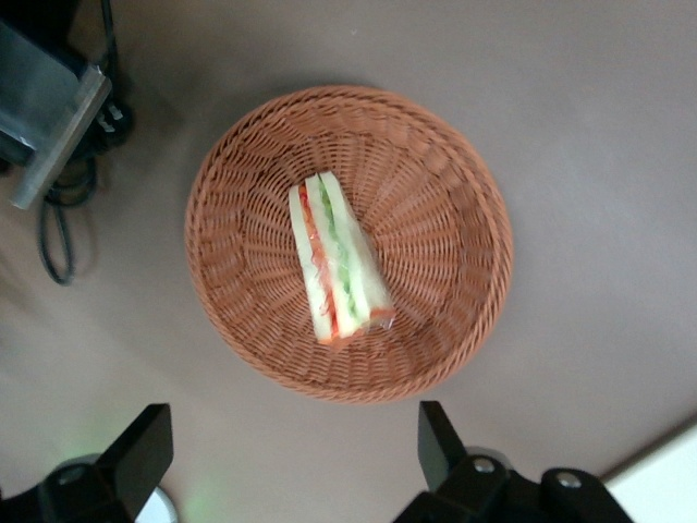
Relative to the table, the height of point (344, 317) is 12.5 centimetres.
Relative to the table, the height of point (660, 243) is 0.0 centimetres.
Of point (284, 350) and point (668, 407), point (668, 407) is lower.
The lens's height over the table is 40.2 centimetres.
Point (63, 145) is 8.1 centimetres above the table.
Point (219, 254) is 3.4 centimetres above the table.
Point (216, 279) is 4.0 centimetres above the table.
